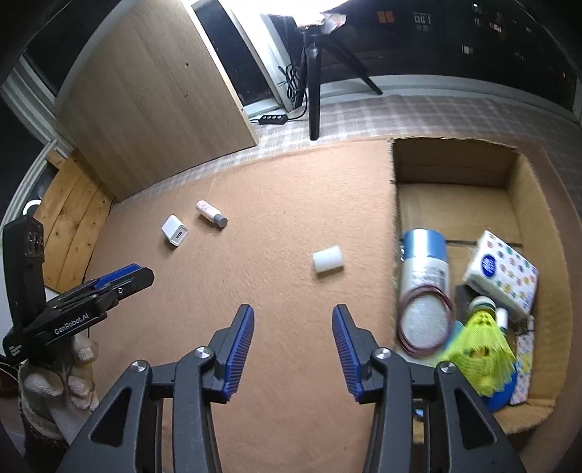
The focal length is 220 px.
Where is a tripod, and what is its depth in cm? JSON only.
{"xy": [315, 73], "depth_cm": 26.1}
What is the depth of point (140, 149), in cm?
41.1
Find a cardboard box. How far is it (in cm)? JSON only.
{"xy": [451, 204], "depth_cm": 19.7}
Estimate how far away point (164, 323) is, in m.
0.281
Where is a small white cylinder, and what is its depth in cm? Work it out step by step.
Pixel: (327, 258)
Edges: (314, 263), (341, 255)
Apparent size = √((341 - 314)² + (263 - 255)²) = 28 px
True size ≈ 2.9 cm
Depth = focal length · true size / apparent size = 220 · 2.9 / 28 = 22.8 cm
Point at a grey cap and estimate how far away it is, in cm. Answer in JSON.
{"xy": [222, 222], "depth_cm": 30.7}
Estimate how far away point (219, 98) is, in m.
0.309
